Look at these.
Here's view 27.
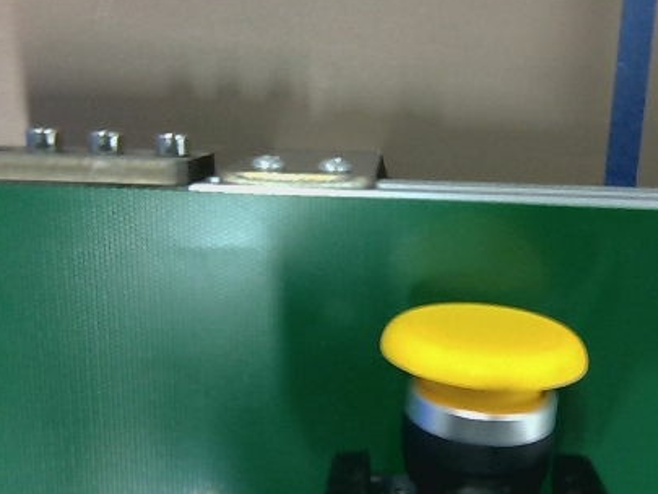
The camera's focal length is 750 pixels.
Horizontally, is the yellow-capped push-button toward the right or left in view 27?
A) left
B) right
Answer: B) right
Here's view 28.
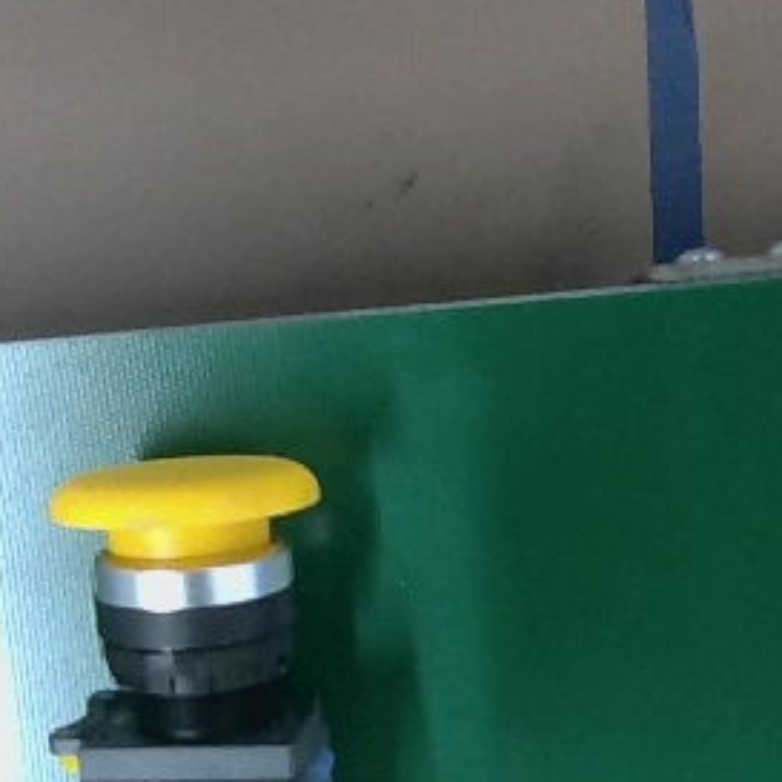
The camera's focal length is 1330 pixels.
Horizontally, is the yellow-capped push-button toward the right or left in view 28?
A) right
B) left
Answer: B) left
